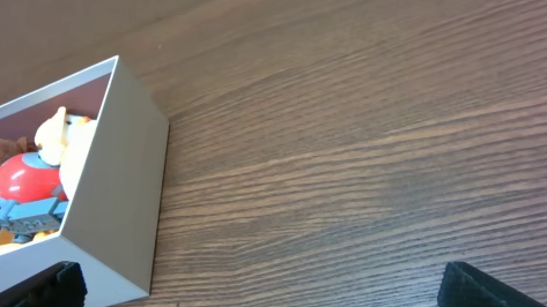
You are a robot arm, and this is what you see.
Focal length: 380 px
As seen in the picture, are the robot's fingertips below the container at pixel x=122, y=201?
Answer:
yes
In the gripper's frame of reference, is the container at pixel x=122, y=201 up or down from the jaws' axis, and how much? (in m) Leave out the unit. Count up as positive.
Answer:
-0.078
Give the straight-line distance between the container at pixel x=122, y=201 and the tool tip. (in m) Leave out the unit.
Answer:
0.203
